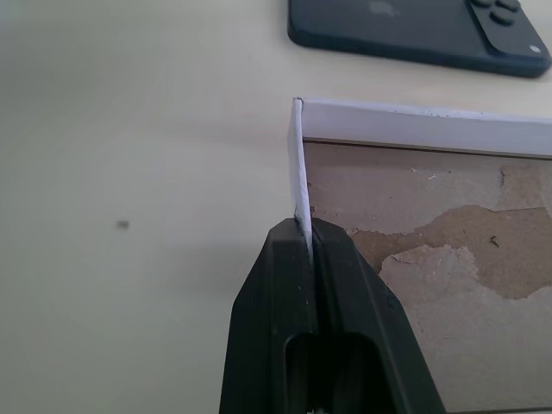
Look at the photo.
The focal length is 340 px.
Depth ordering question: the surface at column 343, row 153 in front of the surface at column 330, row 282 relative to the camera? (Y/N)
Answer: N.
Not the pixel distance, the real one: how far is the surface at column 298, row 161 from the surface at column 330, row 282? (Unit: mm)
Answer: 44
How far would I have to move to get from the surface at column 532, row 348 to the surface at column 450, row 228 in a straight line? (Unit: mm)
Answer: 43
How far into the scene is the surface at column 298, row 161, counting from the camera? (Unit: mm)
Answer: 100
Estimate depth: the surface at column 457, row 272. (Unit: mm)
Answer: 111
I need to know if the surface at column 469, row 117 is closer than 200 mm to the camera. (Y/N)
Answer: Y.
